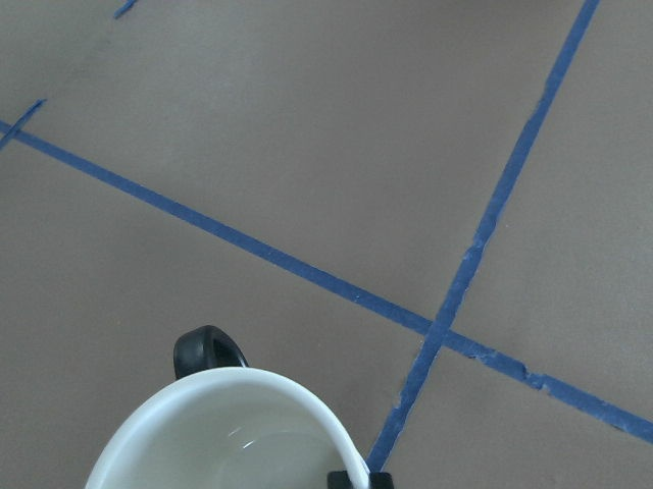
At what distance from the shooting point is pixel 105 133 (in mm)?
393

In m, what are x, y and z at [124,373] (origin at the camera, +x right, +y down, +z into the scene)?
(-0.126, 0.080, 0.297)

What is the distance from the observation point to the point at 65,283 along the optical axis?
33.6 cm

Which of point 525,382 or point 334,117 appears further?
point 334,117

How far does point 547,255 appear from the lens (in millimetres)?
277

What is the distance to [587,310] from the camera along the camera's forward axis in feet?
0.851

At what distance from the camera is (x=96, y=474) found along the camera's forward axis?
14.6 cm

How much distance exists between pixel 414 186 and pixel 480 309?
92 mm

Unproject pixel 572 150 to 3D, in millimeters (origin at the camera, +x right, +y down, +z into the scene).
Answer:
(158, -62, 303)

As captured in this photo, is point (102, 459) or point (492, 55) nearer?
point (102, 459)

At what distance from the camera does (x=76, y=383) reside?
0.301 m

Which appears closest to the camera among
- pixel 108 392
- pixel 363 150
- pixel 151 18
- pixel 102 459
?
pixel 102 459

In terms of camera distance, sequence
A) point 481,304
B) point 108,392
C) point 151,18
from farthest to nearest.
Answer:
point 151,18
point 108,392
point 481,304

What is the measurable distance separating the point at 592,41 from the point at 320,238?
24.2 centimetres

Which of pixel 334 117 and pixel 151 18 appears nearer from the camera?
pixel 334 117

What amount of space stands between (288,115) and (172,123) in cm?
9.7

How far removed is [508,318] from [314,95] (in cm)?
21.8

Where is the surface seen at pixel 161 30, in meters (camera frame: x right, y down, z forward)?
(-0.153, -0.201, 0.438)

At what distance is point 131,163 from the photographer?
14.71 inches

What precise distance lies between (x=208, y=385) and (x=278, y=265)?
15.5 centimetres

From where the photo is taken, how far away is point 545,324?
0.854ft

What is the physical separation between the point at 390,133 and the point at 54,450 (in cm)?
29.7

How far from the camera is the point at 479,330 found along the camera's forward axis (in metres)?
0.266
